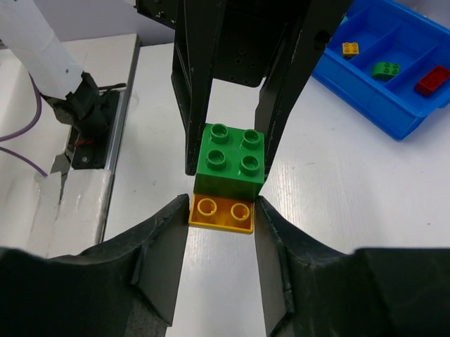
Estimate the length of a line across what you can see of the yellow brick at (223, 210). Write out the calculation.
True size: about 1.6 cm
Edge pixels: (220, 229), (225, 198)
Apparent size = sqrt((225 - 220)^2 + (229 - 198)^2) = 31 px
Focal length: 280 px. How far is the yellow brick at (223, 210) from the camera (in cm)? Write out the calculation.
Distance from the camera = focal length * true size / apparent size = 280 * 1.6 / 31 = 14.5 cm
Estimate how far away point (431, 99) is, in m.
0.530
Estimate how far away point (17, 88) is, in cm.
69.7
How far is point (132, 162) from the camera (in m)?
0.557
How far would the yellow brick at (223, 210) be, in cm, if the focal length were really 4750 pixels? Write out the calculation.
Distance from the camera = focal length * true size / apparent size = 4750 * 1.6 / 31 = 245.2 cm
